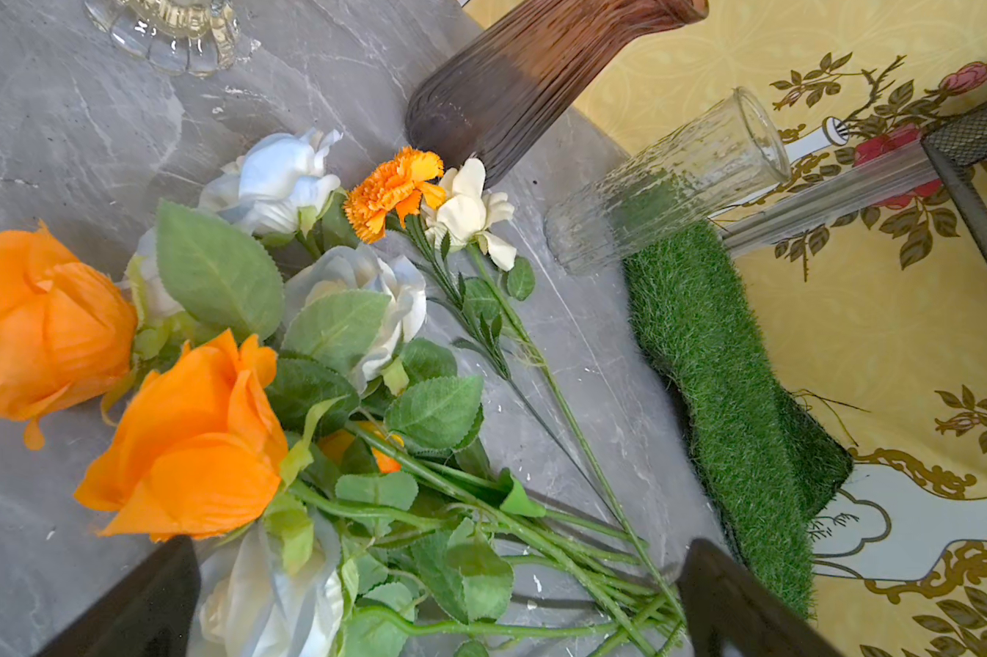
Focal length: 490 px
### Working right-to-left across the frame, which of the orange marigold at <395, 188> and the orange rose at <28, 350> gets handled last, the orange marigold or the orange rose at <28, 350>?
The orange rose.

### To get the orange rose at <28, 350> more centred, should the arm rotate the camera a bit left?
Yes.

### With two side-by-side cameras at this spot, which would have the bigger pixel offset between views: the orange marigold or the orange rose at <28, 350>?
The orange rose.

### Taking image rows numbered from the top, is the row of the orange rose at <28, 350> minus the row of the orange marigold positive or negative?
Positive.

